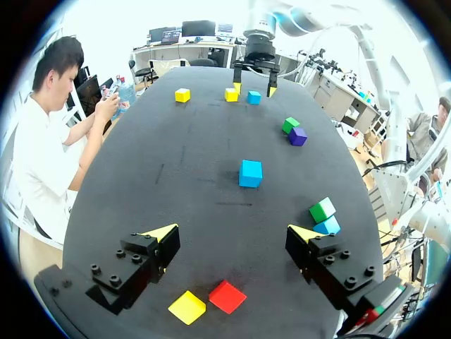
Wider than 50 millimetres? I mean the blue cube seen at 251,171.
Nope.
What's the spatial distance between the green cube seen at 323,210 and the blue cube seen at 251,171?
Approx. 134 millimetres.
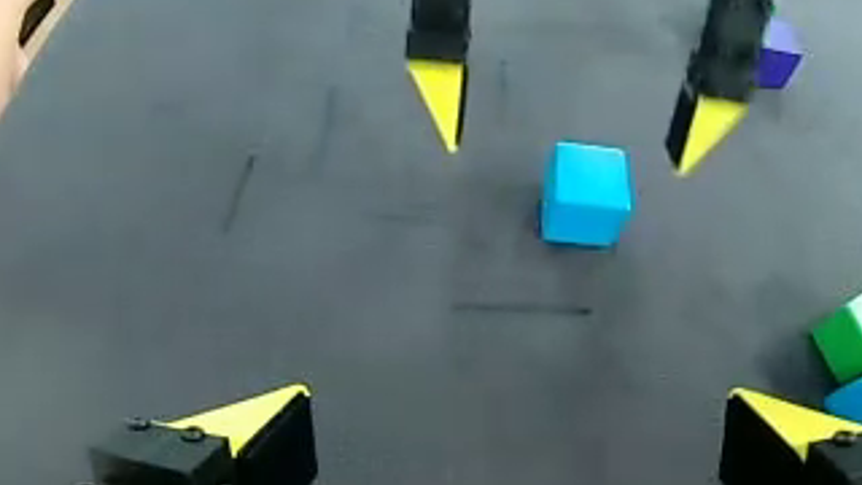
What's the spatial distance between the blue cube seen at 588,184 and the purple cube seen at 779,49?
Approx. 163 millimetres.
